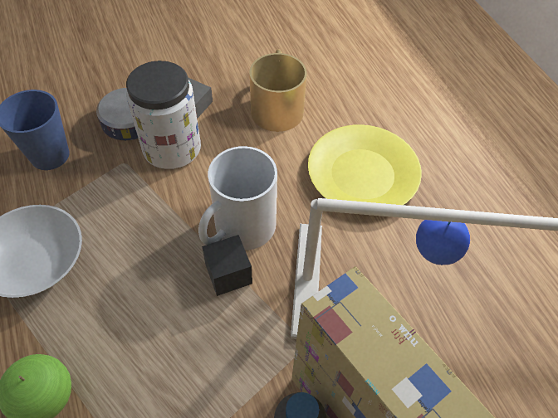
Q1. If you stretched a string from the cup located at column 31, row 114 straight to the mug located at column 242, row 182, how long would it be? Use centimetres. Number only.
A1. 32

Q2. In three-dimensional space, how far apart are the jar located at column 163, row 114 and the point at column 110, row 376? Use centimetres. Number only.
A2. 33

Q3. Depth to the jar located at column 163, row 114, please. Use centimetres. Number only.
A3. 70

Q4. Judging by depth only, is the point at column 110, row 376 nearer to the viewer than the cup located at column 31, row 114?
A4. Yes.

Q5. Is the distance from the camera to the point at column 31, row 405 greater than the distance to the point at column 112, row 322?
A5. No.

